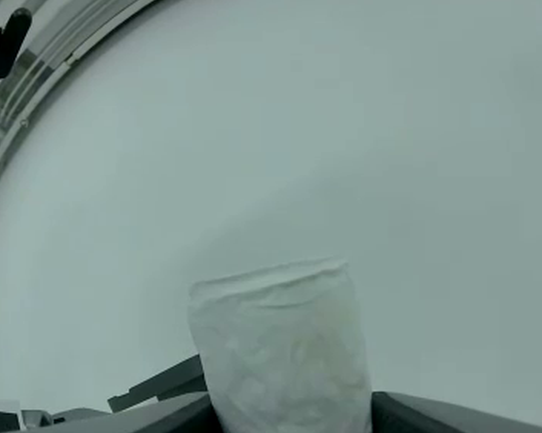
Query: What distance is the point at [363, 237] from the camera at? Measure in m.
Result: Roughly 0.285 m.
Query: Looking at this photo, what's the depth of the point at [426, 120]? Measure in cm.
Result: Roughly 32.6 cm.
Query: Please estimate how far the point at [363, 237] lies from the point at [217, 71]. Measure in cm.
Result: Roughly 48.6 cm.
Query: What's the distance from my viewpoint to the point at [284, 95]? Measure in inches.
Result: Roughly 16.4 in.
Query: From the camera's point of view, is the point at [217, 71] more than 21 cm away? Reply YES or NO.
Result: YES.
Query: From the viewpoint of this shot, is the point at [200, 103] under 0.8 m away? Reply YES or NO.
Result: YES.
